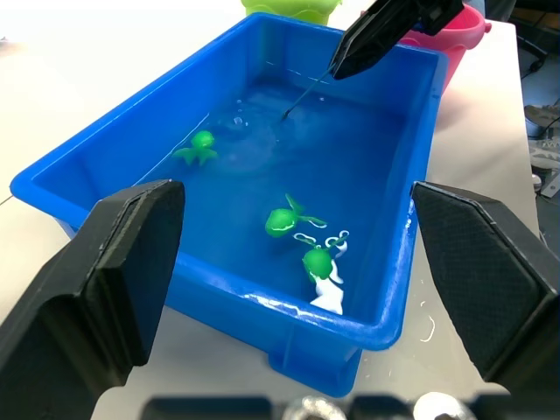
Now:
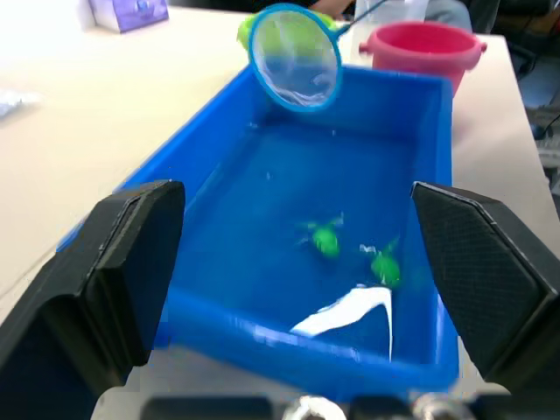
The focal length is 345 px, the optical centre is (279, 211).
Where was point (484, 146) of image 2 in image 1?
[476, 132]
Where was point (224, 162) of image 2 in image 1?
[209, 119]
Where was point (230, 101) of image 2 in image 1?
[220, 56]
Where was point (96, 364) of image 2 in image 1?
on the gripper
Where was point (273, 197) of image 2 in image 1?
[255, 159]
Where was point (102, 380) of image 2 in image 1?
on the gripper
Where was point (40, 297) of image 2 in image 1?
on the gripper
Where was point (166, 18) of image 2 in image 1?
out of view
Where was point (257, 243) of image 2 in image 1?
[232, 202]
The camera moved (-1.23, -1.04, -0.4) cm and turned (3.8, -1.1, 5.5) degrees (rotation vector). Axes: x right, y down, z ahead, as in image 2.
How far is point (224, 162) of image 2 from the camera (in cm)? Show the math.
In image 1: (209, 119)
Lens distortion: small
With the camera's turn undone = (209, 119) rotated by (-3.8, 1.1, -5.5) degrees = (210, 150)
Shift in x = 210 − 224 = -14 px
Pixels from centre = 210 − 279 = -69 px
Depth = (focal length × move right − pixels from centre × move ahead) / shift = (345 × (-1.23) − (-69) × (-0.4)) / (-14) = (-424.35 − 27.6) / (-14) = -451.95 / (-14) = 32.3 cm
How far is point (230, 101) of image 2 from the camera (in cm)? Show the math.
In image 1: (220, 56)
Lens distortion: small
With the camera's turn undone = (220, 56) rotated by (-3.8, 1.1, -5.5) degrees = (215, 89)
Shift in x = 215 − 230 = -15 px
Pixels from centre = 215 − 279 = -64 px
Depth = (focal length × move right − pixels from centre × move ahead) / shift = (345 × (-1.23) − (-64) × (-0.4)) / (-15) = (-424.35 − 25.6) / (-15) = -449.95 / (-15) = 30.0 cm
